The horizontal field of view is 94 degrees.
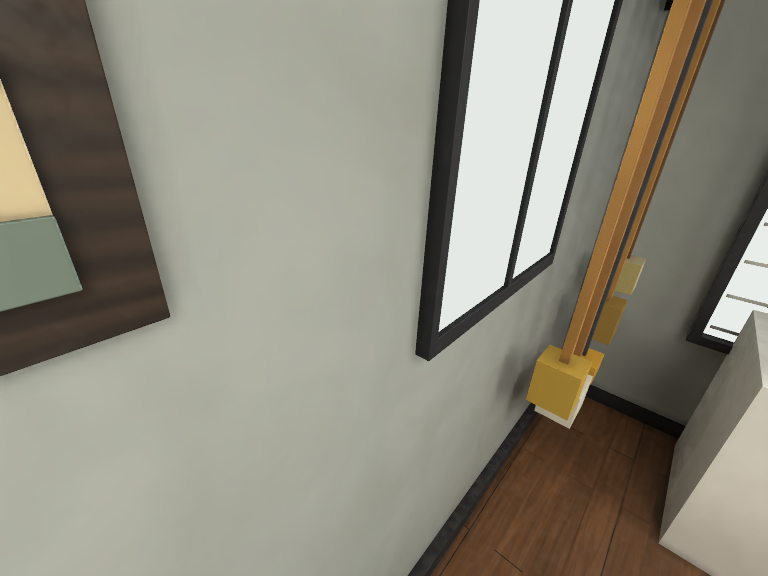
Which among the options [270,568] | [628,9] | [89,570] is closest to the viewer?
[89,570]

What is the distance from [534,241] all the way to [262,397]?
1011 mm

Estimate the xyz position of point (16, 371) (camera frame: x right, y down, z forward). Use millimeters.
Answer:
(-315, 72, 305)

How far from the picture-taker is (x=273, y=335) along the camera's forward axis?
0.507 m

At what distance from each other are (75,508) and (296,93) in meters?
0.515

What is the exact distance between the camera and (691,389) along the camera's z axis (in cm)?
211.3

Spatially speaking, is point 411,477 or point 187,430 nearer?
point 187,430

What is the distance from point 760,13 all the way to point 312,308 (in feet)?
7.540

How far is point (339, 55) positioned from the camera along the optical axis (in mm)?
442

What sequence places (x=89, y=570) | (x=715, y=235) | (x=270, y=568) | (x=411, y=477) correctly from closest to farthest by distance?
(x=89, y=570) < (x=270, y=568) < (x=411, y=477) < (x=715, y=235)

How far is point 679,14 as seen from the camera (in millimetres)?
862

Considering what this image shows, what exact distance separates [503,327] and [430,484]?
62.6 cm

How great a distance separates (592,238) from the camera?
210.8cm

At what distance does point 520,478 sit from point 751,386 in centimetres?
110.5

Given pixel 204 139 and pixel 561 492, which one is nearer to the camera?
pixel 204 139

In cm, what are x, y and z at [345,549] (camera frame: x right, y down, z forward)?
(-9.9, 67.3, 91.7)

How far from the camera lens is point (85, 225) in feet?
0.935

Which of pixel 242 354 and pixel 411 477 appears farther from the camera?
pixel 411 477

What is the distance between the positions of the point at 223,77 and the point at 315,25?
0.133m

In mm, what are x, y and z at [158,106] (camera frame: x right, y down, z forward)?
(-203, -163, 321)

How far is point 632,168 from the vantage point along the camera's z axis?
1016 millimetres

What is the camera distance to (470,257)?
2.821 ft

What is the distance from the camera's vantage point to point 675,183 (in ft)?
6.128
